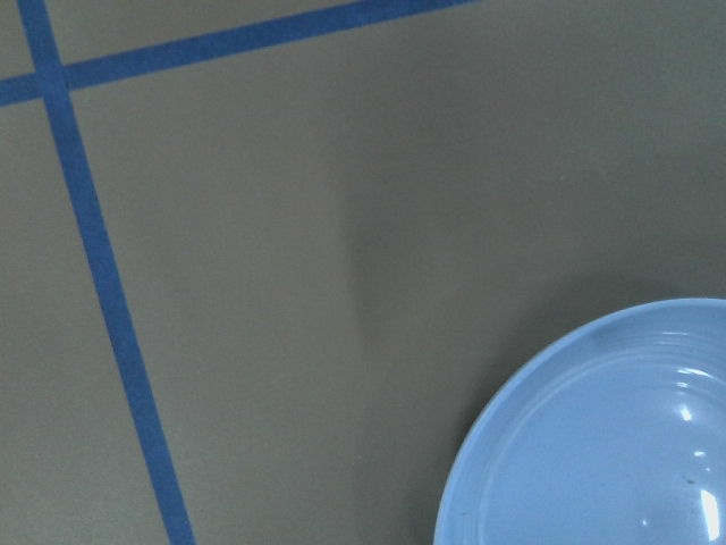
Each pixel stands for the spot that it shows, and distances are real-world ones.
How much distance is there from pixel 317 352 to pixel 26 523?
0.13 m

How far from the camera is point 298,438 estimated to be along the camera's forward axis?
212 mm

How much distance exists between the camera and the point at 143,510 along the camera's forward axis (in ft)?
0.69

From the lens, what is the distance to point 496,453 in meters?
0.21

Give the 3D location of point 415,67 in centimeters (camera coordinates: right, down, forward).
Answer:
(2.0, -8.1, 20.5)

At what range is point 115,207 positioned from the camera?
0.655 feet

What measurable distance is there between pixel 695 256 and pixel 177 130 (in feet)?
0.71

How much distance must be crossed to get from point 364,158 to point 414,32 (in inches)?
2.05

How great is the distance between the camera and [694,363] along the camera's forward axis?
21.6 centimetres

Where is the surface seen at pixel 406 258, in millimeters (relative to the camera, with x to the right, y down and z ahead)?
(17, -7, 210)

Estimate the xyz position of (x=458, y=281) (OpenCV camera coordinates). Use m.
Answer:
(0.038, 0.002, 0.213)

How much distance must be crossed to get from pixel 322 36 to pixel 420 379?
0.458 ft

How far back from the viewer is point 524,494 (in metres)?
0.22

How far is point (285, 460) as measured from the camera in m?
0.21

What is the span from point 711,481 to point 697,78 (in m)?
0.17

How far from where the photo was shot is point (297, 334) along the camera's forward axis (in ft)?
0.69

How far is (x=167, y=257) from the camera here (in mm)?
203

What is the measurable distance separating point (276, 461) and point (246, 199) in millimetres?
105
